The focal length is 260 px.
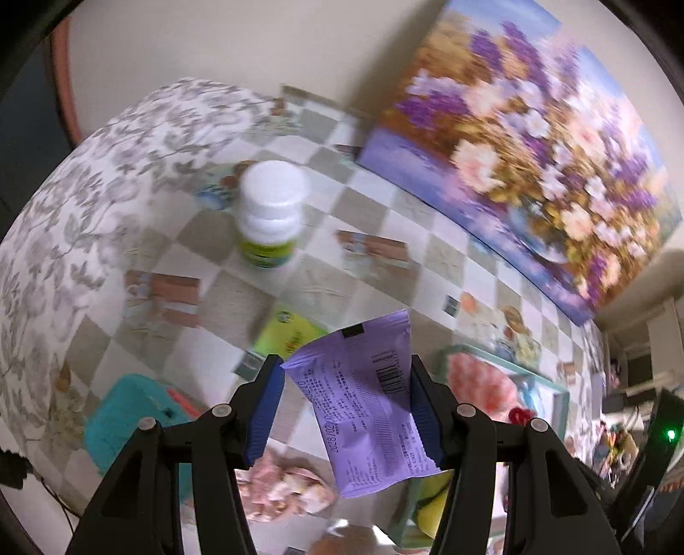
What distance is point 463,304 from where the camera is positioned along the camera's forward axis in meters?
0.318

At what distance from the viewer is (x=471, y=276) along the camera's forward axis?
342 millimetres

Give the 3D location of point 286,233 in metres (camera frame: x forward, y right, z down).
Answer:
(0.204, -0.043, -0.048)

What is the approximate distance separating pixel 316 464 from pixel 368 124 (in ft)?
1.474

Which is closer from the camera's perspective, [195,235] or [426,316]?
[195,235]

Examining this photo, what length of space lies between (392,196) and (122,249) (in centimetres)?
35.8

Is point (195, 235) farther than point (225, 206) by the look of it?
No

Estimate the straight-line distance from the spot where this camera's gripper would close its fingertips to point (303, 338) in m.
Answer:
0.096

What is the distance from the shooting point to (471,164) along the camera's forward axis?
304mm

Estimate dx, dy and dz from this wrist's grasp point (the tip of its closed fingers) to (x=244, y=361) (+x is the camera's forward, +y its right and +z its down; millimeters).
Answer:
(90, -86, 27)

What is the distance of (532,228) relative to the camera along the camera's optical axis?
1.079 feet

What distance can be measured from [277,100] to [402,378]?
503mm

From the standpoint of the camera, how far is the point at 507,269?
1.240 ft

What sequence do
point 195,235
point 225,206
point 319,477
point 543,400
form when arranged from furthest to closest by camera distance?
point 543,400, point 225,206, point 195,235, point 319,477

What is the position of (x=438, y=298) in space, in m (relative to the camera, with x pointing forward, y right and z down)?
(0.309, 0.121, 0.007)

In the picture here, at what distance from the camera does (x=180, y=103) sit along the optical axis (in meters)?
0.321

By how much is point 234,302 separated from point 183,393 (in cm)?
10.0

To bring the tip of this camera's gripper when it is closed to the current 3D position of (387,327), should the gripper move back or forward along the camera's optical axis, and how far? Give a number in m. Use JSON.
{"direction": "back", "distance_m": 0.022}

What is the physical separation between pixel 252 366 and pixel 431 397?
179 mm

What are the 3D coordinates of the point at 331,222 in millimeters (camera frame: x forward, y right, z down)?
(304, -11, -84)

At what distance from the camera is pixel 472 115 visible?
256 mm

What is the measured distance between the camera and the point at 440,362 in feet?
0.904

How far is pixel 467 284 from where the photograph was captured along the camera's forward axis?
332mm

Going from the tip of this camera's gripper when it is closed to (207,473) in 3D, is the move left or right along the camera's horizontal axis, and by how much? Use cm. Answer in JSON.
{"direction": "left", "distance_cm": 3.3}

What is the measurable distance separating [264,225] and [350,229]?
0.140 meters

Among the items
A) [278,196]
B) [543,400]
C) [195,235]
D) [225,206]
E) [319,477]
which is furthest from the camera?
[543,400]

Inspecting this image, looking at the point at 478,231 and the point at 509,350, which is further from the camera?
the point at 478,231
